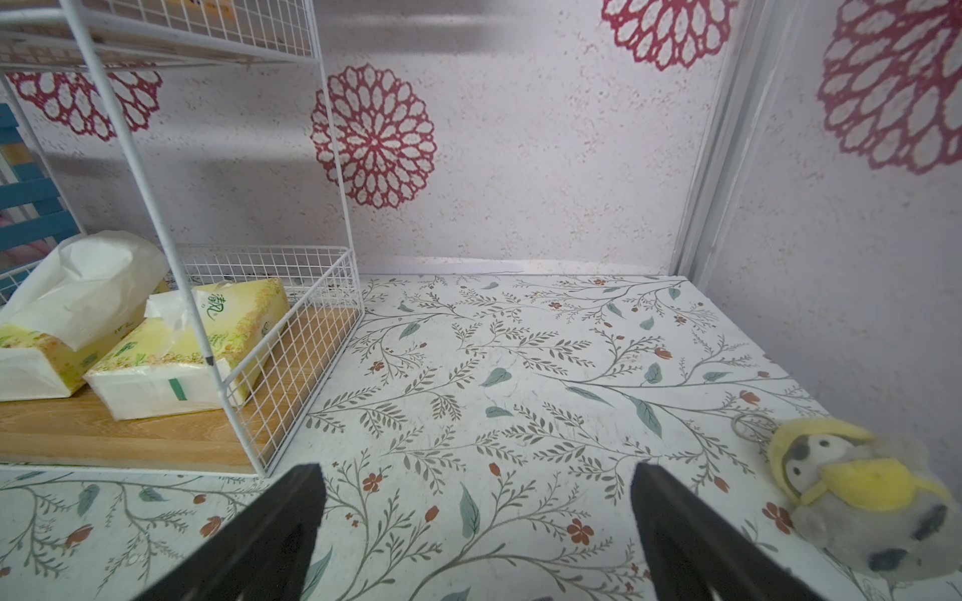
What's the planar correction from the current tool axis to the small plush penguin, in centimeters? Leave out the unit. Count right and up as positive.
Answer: (19.9, -7.6)
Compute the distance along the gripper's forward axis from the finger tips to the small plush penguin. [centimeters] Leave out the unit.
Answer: 5.3
